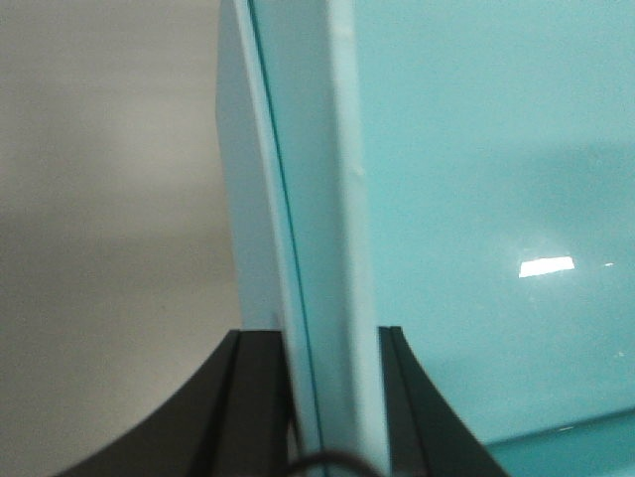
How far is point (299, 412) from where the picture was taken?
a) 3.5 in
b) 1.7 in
a
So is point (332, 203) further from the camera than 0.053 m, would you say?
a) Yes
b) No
a
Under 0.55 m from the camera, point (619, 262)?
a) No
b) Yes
b
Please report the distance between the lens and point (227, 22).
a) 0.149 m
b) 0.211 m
a
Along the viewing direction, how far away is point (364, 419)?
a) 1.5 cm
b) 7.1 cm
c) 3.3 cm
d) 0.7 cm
b
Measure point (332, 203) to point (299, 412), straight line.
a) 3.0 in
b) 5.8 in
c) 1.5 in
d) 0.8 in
c
